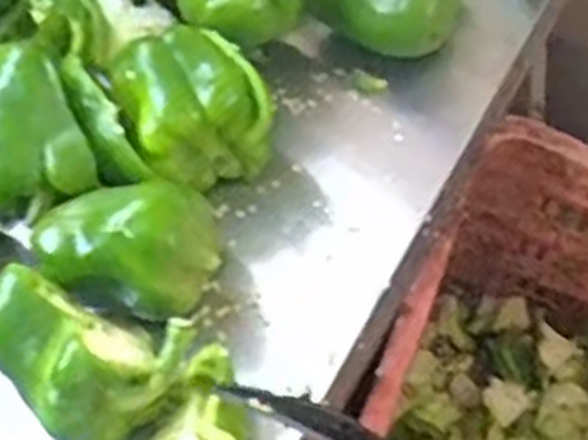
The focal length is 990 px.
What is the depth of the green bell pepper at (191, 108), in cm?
56.2
